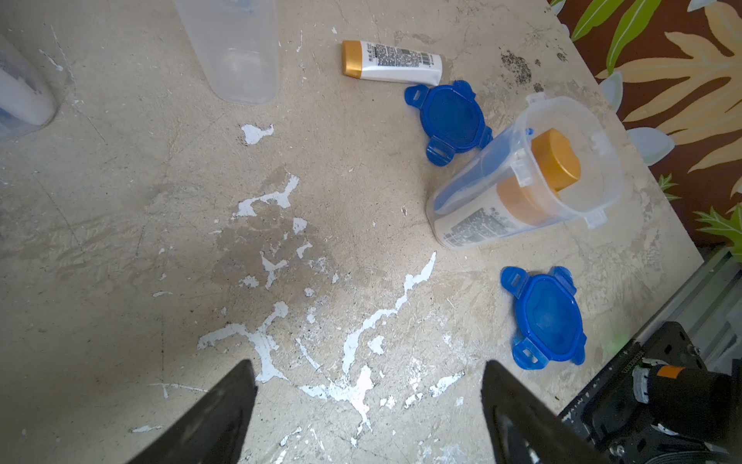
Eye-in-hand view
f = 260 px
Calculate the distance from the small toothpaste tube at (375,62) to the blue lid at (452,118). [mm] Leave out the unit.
112
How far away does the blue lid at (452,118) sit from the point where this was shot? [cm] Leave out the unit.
32.3
